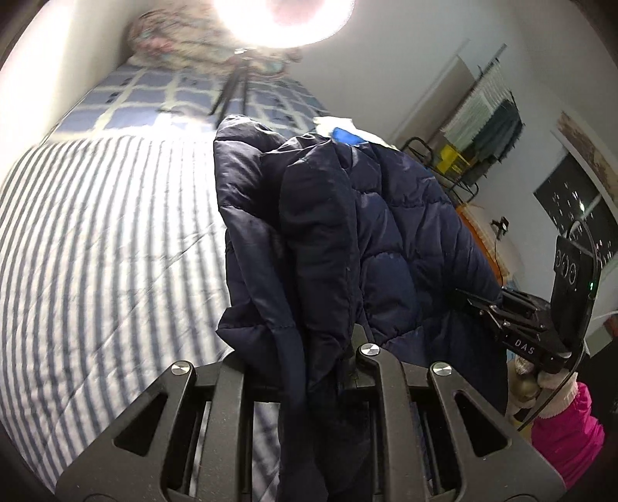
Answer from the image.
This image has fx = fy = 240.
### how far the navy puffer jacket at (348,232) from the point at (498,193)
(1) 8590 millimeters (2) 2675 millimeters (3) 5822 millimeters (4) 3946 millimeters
4

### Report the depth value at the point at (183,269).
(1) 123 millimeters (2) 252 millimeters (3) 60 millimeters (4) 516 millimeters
2

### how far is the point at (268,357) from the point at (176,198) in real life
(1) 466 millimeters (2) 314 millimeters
2

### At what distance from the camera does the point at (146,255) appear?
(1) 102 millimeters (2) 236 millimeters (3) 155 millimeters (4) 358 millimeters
2

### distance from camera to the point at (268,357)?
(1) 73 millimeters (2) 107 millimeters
1

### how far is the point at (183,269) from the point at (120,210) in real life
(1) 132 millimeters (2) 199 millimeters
1

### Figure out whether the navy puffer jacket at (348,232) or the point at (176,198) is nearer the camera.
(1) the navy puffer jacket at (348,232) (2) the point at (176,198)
1

